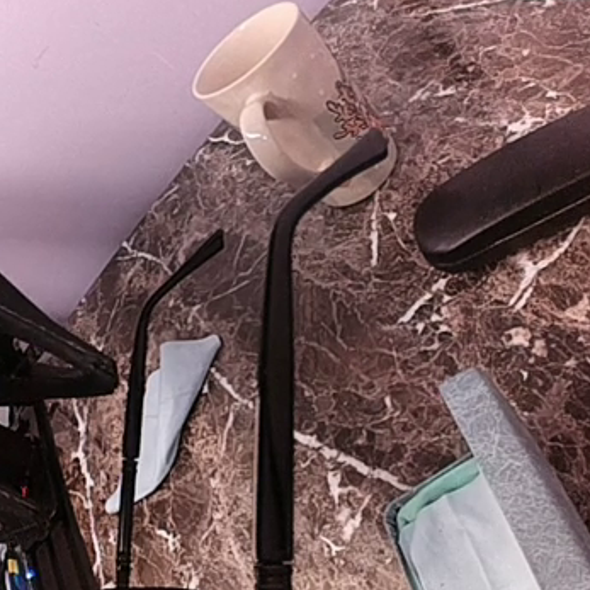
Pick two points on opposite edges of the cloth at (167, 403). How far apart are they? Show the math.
Actual size ≈ 12.3 cm
Endpoints: (136, 484), (193, 340)
Apparent size = sqrt((193 - 136)^2 + (484 - 340)^2) = 155 px
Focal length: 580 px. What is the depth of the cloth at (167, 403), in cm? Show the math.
Depth = focal length * actual size / apparent size = 580 * 12.3 / 155 = 46.0 cm
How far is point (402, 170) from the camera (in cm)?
41.0
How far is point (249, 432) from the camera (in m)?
0.39
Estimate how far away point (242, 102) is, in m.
0.34
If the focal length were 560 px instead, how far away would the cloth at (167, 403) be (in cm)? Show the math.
Depth = focal length * actual size / apparent size = 560 * 12.3 / 155 = 44.4 cm
